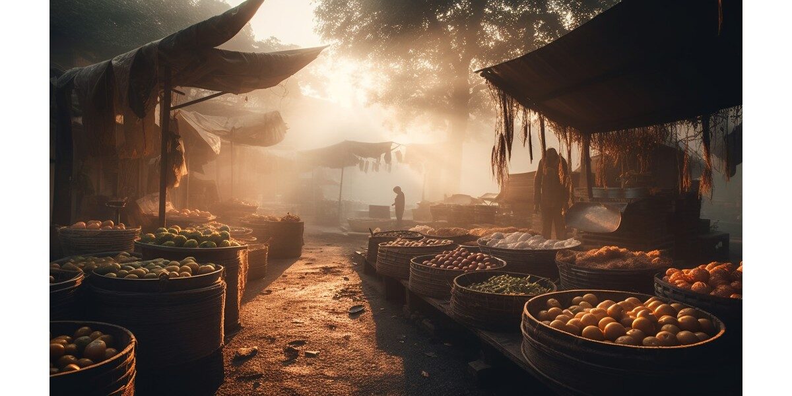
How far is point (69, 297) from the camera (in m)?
2.777
